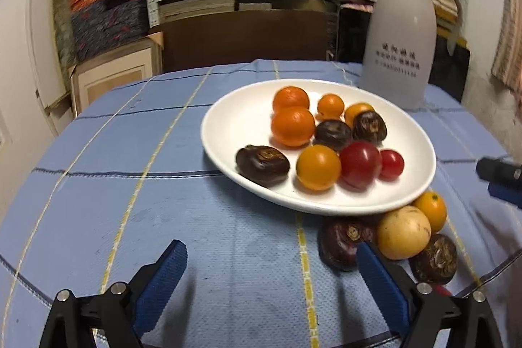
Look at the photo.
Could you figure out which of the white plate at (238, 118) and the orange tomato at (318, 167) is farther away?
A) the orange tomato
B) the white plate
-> B)
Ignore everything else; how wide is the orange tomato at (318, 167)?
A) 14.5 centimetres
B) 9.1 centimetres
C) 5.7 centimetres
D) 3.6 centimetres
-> D)
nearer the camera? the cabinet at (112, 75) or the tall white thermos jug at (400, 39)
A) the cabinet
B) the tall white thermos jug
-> B)
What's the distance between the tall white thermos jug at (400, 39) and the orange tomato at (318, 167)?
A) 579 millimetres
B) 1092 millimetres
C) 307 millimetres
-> C)
